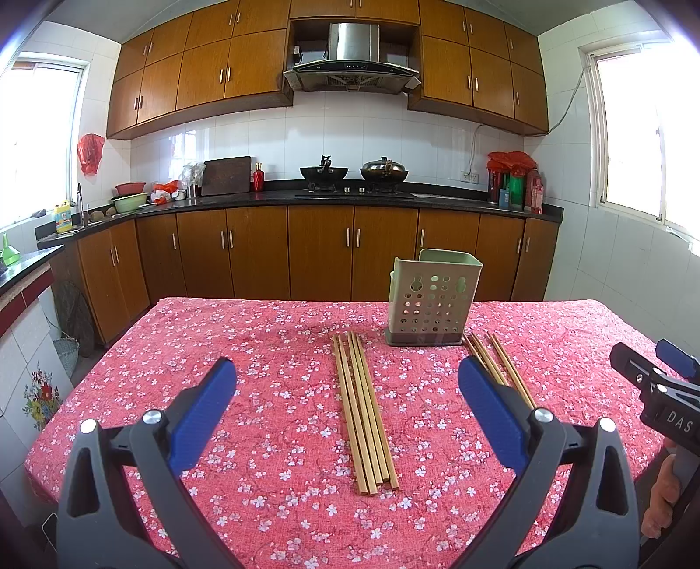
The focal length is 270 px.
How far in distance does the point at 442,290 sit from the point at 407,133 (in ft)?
6.314

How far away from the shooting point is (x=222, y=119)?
1.729 metres

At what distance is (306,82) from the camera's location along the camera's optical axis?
1.487 metres

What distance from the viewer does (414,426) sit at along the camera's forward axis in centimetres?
27.0

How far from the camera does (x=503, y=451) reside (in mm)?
64

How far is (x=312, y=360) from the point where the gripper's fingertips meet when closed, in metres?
0.267

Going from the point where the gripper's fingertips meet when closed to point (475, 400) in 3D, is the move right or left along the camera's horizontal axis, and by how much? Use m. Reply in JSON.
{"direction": "right", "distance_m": 0.051}

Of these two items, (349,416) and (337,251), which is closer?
(349,416)

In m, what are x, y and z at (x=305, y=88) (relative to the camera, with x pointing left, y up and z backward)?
(0.324, 1.478, -1.600)

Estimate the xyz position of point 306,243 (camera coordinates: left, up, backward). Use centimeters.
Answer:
(24.8, 25.2, -156.6)

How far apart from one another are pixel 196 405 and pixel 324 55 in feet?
7.637

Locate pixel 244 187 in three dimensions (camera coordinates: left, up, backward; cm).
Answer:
(80.4, 76.2, -187.2)

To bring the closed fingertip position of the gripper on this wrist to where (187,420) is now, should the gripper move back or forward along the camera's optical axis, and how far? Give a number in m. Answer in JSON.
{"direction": "back", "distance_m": 0.066}

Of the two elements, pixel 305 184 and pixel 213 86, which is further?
pixel 305 184

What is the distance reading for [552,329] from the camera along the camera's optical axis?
456mm

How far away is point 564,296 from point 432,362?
1876 millimetres

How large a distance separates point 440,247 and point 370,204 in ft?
1.688

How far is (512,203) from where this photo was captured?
5.945ft

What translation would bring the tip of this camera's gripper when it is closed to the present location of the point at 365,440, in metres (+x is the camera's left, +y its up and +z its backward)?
(-0.018, -0.129, -0.121)

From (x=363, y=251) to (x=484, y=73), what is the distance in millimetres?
1639

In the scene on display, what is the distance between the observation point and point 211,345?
38.9 cm

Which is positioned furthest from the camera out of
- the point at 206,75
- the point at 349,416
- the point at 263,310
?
the point at 206,75

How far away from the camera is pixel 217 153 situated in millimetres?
1837

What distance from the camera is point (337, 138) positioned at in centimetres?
185.0

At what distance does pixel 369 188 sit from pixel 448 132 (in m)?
0.911

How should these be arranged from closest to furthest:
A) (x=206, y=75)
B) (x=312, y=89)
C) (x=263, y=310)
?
1. (x=263, y=310)
2. (x=206, y=75)
3. (x=312, y=89)

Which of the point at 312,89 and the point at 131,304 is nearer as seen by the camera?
the point at 131,304
